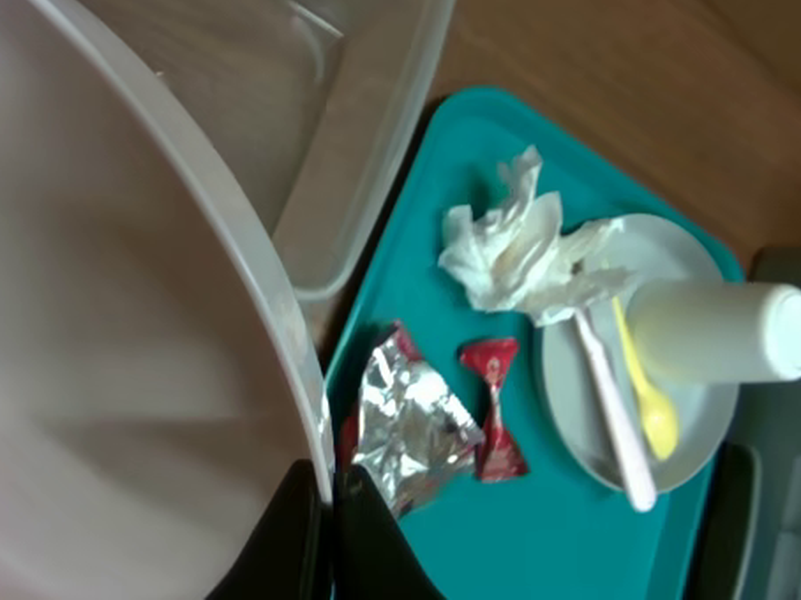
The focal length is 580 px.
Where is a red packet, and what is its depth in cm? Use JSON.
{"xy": [486, 355], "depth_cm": 33.6}
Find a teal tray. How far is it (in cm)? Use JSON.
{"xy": [535, 537], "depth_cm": 36.2}
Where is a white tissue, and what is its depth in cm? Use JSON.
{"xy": [509, 256], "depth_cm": 32.2}
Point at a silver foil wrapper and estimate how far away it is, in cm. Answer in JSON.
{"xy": [415, 431], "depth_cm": 31.1}
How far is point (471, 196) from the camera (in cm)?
36.0
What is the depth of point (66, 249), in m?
0.113
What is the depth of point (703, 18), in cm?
45.9
